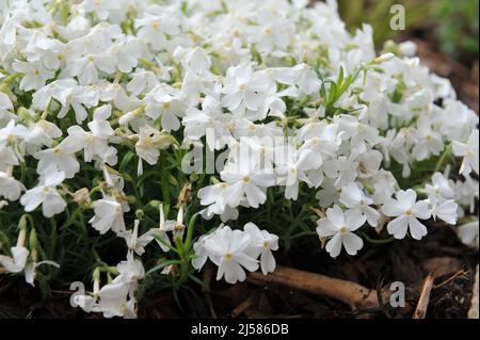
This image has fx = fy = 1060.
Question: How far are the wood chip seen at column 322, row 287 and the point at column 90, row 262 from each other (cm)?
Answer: 9.2 cm

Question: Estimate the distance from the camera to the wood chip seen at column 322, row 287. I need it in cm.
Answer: 41.5 cm

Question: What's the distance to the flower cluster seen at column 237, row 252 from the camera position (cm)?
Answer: 35.8 cm

